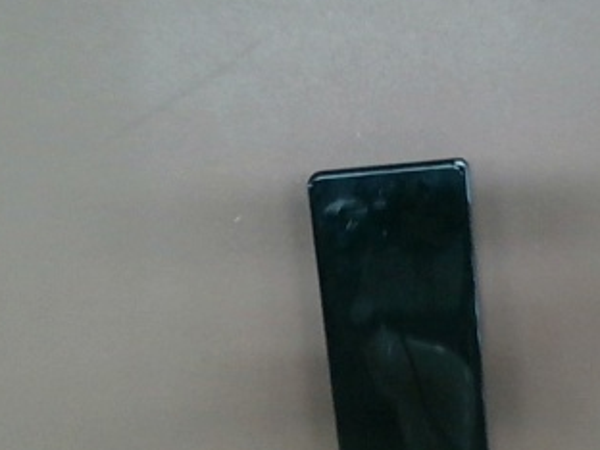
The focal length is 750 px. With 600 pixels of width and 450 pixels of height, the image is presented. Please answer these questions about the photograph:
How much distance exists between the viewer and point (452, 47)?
12.72 inches

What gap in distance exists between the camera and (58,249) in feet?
1.20

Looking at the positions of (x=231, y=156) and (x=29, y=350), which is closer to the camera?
(x=231, y=156)

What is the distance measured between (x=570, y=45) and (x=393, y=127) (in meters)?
0.09

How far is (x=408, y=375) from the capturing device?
34.0 cm

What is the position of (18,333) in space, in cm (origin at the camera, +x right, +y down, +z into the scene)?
(-13.3, 5.3, 37.7)

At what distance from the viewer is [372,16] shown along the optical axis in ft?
1.07

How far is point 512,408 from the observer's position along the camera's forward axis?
345mm

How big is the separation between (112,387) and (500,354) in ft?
0.62

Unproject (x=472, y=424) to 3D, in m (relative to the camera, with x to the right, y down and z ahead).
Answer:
(0.081, 0.093, 0.338)

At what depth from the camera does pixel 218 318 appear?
362 mm

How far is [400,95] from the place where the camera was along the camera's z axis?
1.084 ft

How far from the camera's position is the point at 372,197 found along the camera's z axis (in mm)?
329

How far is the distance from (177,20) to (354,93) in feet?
0.27

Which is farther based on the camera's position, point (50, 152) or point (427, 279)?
point (50, 152)

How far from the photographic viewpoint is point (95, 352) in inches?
14.67

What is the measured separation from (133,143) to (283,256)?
8.4cm

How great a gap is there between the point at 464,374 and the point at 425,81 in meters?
0.13

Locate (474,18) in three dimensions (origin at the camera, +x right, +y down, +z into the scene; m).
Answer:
(0.076, -0.090, 0.320)

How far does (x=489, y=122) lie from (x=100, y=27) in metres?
0.17

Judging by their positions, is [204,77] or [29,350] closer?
[204,77]
